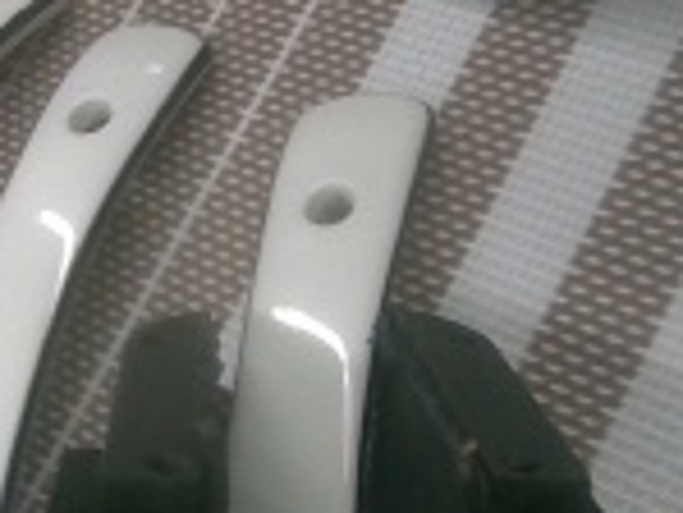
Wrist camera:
<question>Which one's further back, point x=410, y=103 or point x=424, y=492?</question>
<answer>point x=410, y=103</answer>
<question>Can you measure point x=387, y=332 to point x=410, y=103? (in cm)</question>
<answer>roughly 4.6 centimetres</answer>
<question>please estimate depth for point x=89, y=281
(in cm)</question>
<answer>roughly 13.0 centimetres</answer>
<question>Need depth of point x=387, y=332 from the camera. (in cm)</question>
<answer>roughly 9.1 centimetres</answer>
<question>Which is closest to the camera between point x=648, y=428 and point x=185, y=414?</question>
<answer>point x=185, y=414</answer>
